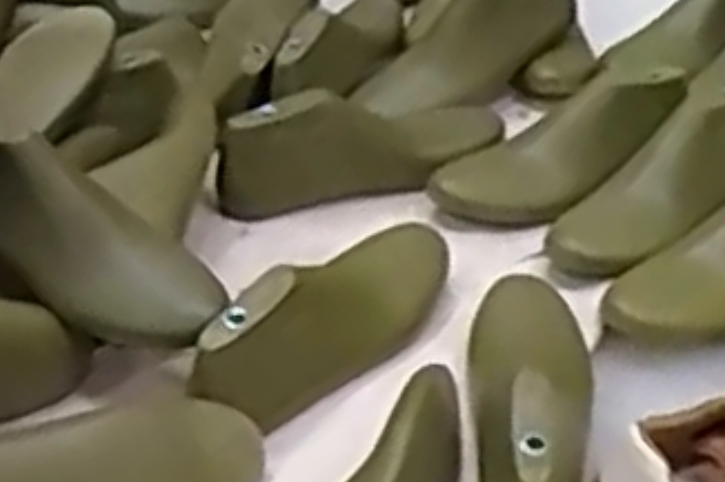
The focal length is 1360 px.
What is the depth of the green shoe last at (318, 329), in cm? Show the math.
Edges: (192, 393), (443, 238)
Real size ~ 19.4 cm
Size in the image = sqrt((443 - 192)**2 + (393 - 238)**2) = 295 px
Distance from the camera = focal length * real size / size in the image = 1360 * 19.4 / 295 = 89.4 cm
